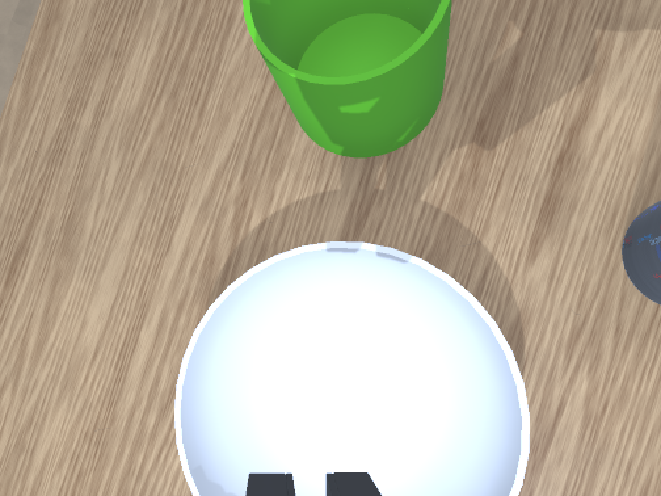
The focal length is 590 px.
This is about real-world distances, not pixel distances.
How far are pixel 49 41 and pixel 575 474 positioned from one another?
0.390 m

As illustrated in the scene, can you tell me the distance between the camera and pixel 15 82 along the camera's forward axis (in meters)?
0.367

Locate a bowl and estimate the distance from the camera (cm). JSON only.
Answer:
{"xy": [356, 399], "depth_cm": 30.3}

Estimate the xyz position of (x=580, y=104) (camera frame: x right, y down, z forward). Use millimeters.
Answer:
(124, -72, 314)

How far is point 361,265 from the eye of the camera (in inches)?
11.29

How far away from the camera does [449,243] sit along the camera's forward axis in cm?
31.3

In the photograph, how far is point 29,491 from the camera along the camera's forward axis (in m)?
0.324

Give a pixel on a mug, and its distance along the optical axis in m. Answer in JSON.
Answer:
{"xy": [353, 37], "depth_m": 0.333}

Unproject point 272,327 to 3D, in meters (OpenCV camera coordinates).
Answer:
(-0.031, 0.042, 0.305)

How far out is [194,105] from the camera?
1.134 ft

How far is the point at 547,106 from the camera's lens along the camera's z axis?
0.316m

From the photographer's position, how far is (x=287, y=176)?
0.331 m

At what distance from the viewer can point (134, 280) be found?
0.335 m
